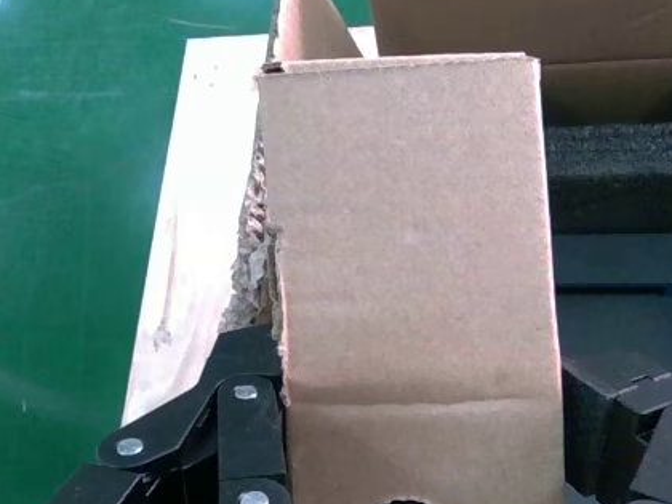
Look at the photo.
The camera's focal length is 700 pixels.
* **point (61, 439) camera range:** 4.2 feet.
* **camera range gap point (120, 170) over point (152, 367):** 0.7 feet.
* **camera-to-point (192, 237) distance:** 4.1 feet.
